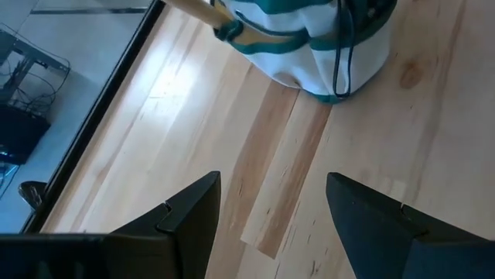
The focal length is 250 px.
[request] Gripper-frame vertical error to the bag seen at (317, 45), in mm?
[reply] 59 mm up.
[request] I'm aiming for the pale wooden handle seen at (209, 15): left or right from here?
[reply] Left.
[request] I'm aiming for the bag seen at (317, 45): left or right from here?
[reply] Right.
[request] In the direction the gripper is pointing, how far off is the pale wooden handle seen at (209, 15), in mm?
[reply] 162 mm.
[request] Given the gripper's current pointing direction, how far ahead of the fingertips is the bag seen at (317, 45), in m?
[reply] 0.111 m.
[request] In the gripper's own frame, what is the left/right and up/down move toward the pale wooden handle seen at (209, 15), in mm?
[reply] 48 mm left, 87 mm up.
